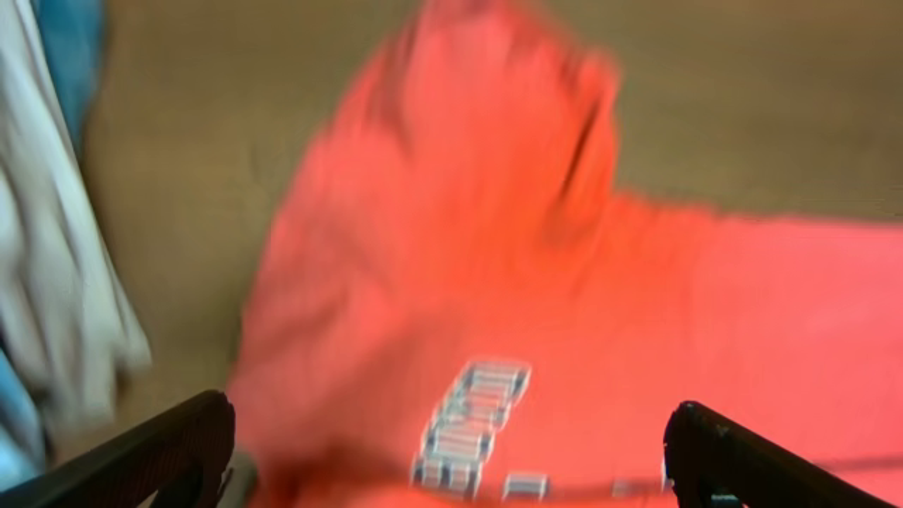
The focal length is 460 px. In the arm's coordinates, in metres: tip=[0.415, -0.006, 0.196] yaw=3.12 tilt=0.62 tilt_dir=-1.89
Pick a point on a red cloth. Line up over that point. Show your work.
Red cloth: at (462, 256)
Where the gripper would land: (385, 349)
Error right in the picture: about 0.050 m
Error up in the picture: about 0.061 m
Picture right, in the arm's axes = (cos(yaw), sin(yaw)) = (cos(3.12), sin(3.12)) = (-1.000, 0.022)
Picture up, in the arm's axes = (-sin(yaw), cos(yaw)) = (-0.022, -1.000)
Move = error right * picture right + error up * picture up = 0.050 * (-1.000, 0.022) + 0.061 * (-0.022, -1.000) = (-0.051, -0.060) m
New position = tip + move = (0.415, -0.006) + (-0.051, -0.060) = (0.364, -0.066) m
Distance to move = sqrt((-0.051)^2 + (-0.060)^2) = 0.079 m
Lined up already (within 0.02 m)? 0.079 >= 0.02, so no
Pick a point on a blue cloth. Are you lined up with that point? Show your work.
Blue cloth: at (82, 43)
Where the gripper would land: (385, 349)
Error right in the picture: about -0.179 m
Error up in the picture: about 0.174 m
Picture right, in the arm's axes = (cos(yaw), sin(yaw)) = (cos(3.12), sin(3.12)) = (-1.000, 0.022)
Picture up, in the arm's axes = (-sin(yaw), cos(yaw)) = (-0.022, -1.000)
Move = error right * picture right + error up * picture up = -0.179 * (-1.000, 0.022) + 0.174 * (-0.022, -1.000) = (0.175, -0.178) m
New position = tip + move = (0.415, -0.006) + (0.175, -0.178) = (0.590, -0.184) m
Distance to move = sqrt(0.175^2 + (-0.178)^2) = 0.250 m
Lined up (within 0.02 m)? 0.250 >= 0.02, so no
